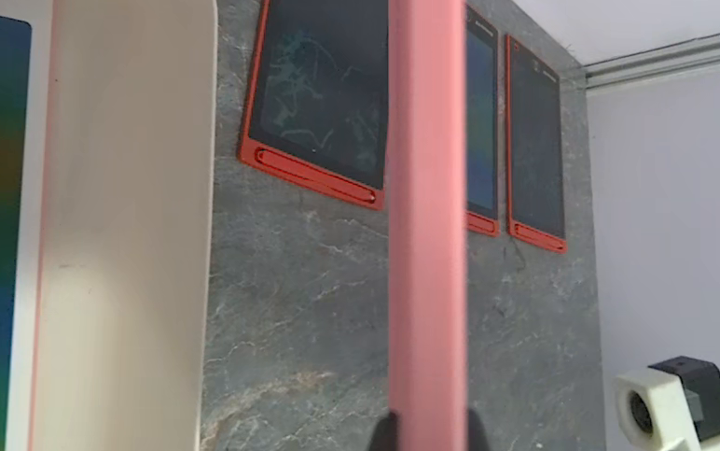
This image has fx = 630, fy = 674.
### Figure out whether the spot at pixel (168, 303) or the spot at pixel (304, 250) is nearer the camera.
That would be the spot at pixel (168, 303).

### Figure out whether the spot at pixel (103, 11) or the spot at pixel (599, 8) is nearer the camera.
That would be the spot at pixel (103, 11).

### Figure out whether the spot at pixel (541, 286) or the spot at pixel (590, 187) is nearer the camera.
That would be the spot at pixel (541, 286).

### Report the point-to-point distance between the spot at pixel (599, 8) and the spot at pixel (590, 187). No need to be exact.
It comes to 23 cm.

